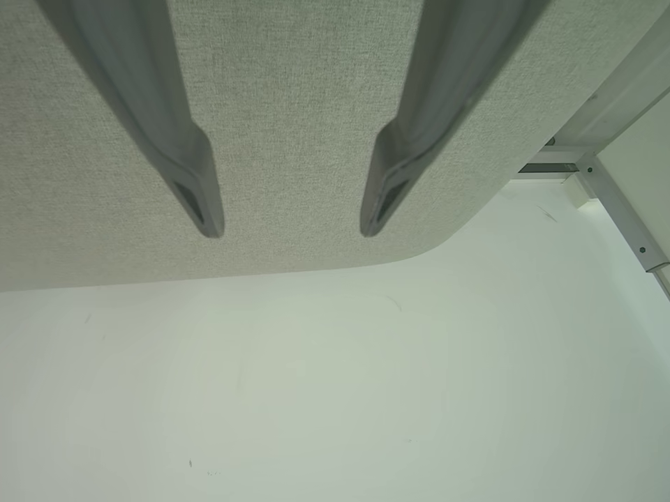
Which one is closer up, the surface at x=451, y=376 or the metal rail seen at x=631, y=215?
The surface at x=451, y=376
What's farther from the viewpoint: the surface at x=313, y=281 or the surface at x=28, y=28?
The surface at x=313, y=281
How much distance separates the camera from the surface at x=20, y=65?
Around 17.4 centimeters
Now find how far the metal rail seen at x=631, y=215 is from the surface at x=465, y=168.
Around 73.6 centimeters
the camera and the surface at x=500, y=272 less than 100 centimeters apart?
Yes
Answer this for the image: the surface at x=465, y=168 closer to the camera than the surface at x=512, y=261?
Yes
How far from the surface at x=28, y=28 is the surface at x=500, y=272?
Around 90.1 centimeters
